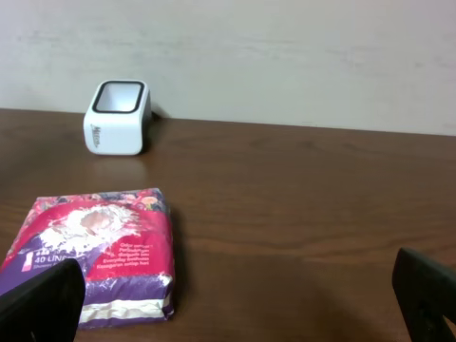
Say whether the red-and-purple packet is less than 8 centimetres from the pincer tips. Reply YES or NO.
NO
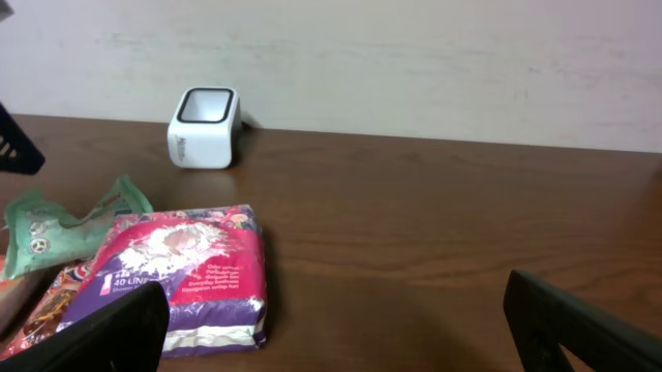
Say whether the pale green packet is less than 10 centimetres from the pincer tips. Reply YES or NO.
NO
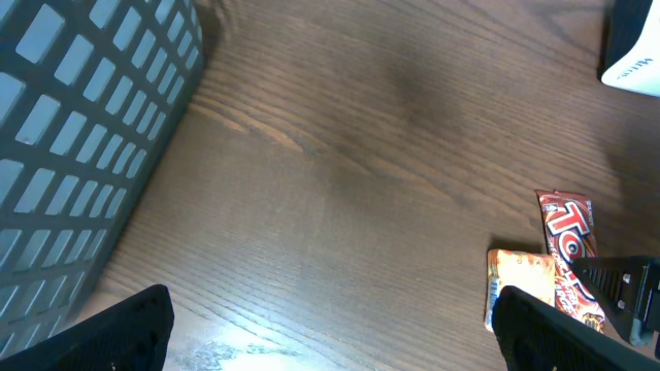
Say whether the brown-and-red chocolate bar is less than 60 centimetres from the pincer tips. Reply YES or NO.
YES
